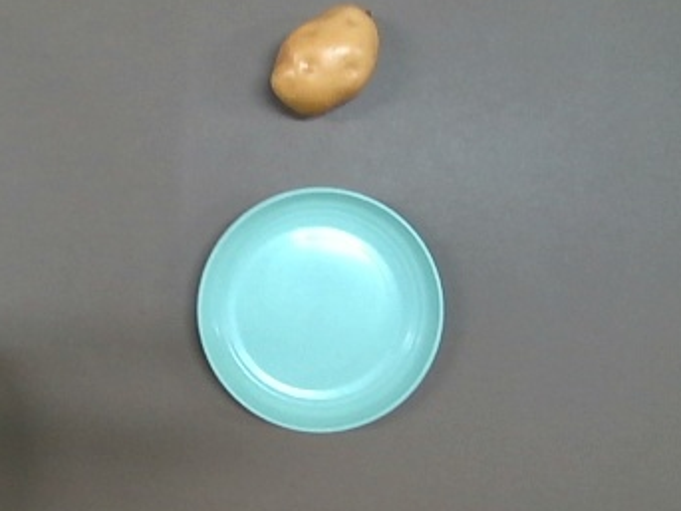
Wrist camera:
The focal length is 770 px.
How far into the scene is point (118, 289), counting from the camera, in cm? The camera is separated from point (118, 289) by 62.6 centimetres.
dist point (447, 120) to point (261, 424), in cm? Straight-line distance, point (447, 120) to point (261, 424): 29.6 centimetres.
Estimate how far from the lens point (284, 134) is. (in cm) From where the picture was taken, point (284, 134) is about 63.5 centimetres away.
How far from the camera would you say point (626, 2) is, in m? The distance from the camera to point (626, 2) is 0.658 metres.
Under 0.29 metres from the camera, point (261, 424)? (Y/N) N
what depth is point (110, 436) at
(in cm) From where the picture was taken, point (110, 436) is about 62.8 centimetres away.
